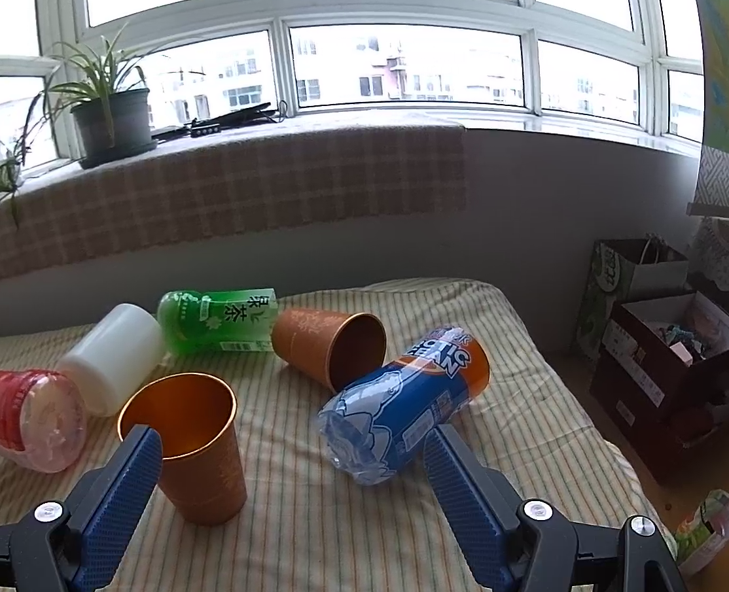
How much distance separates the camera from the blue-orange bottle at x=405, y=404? 9.4 in.
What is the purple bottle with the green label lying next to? There is no purple bottle with a green label; the bottle with a green label is itself green.
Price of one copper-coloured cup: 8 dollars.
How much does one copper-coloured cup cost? 8 dollars
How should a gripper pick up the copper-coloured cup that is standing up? Grip its sides gently, keeping it level.
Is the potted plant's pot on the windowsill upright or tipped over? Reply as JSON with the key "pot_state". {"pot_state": "upright"}
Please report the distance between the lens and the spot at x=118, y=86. 20.0 in.
